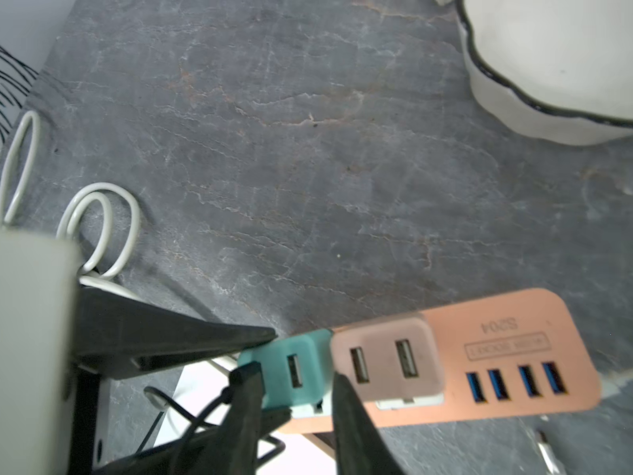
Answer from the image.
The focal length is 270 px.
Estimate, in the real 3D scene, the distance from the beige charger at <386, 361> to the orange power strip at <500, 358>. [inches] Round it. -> 3 inches
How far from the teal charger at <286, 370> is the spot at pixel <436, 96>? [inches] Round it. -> Looks like 7 inches.
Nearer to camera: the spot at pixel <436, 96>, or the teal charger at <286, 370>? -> The teal charger at <286, 370>.
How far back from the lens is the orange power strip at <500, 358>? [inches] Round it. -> Somewhere near 5 inches.
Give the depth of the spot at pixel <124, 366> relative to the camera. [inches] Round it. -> Depth: 4 inches.
